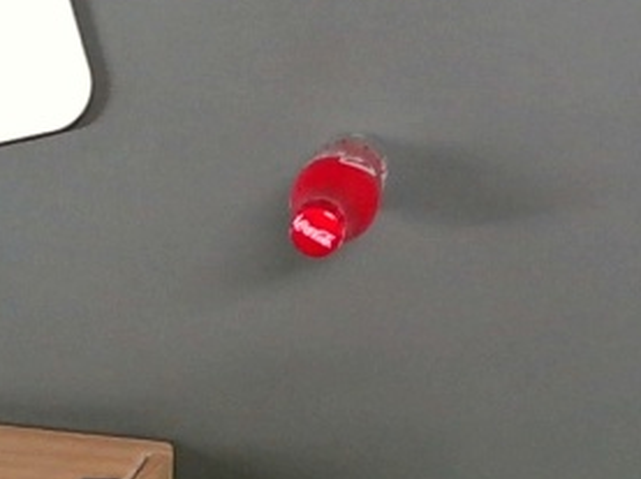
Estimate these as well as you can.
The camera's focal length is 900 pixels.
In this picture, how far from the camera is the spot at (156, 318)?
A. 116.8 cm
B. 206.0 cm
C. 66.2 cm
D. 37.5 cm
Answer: C.
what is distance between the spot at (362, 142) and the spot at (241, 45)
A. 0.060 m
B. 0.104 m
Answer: B.
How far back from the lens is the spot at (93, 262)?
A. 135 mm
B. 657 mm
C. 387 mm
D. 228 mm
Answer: B.
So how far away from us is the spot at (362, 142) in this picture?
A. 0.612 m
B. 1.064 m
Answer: A.
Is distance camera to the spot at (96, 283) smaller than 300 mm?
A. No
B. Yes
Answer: A.
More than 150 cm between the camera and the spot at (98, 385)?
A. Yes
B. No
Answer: B.
